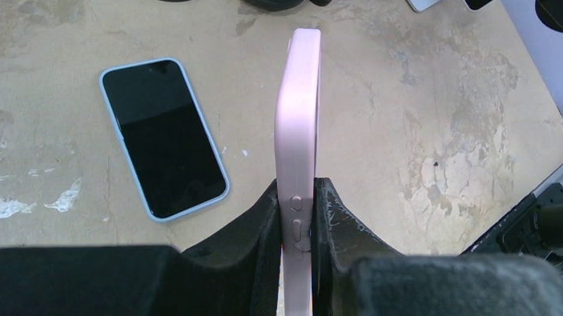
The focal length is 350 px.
### Quick one: tapping the blue-cased phone located at x=164, y=137 to move it farther from the pink-cased phone located at x=297, y=125. right or left side, as seen in the image?
right

### Suppose a detector swapped the horizontal pixel positions of the pink-cased phone located at x=297, y=125 and the blue-cased phone located at x=164, y=137, with x growing rightward. Would the x-value it gives the blue-cased phone located at x=164, y=137 be too small or too large?
too large

### If this photo were converted to a disparity image with closer points shown lighter, which would be darker, the blue-cased phone located at x=164, y=137 or the pink-cased phone located at x=297, y=125?
the blue-cased phone

